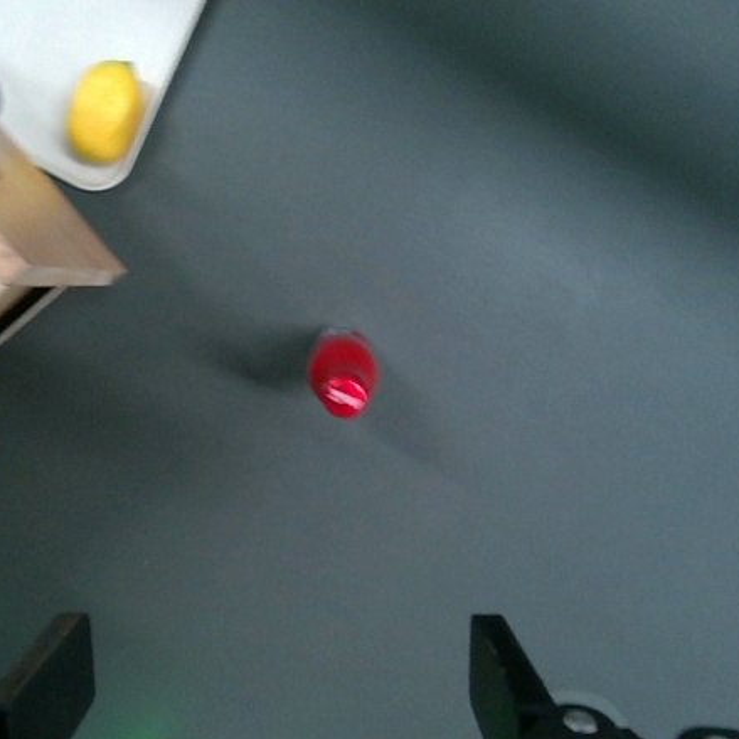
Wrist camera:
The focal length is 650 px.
Input: Teleop here, how wide is the yellow fruit so I can set the jaws? Tell me briefly.
Output: I'd say 5.4 cm.
Input: how long is the yellow fruit
Tell me briefly.
Output: 7.9 cm, roughly.
Input: What's the range from the camera to the yellow fruit? Tell me briefly.
Output: Its depth is about 50.4 cm.
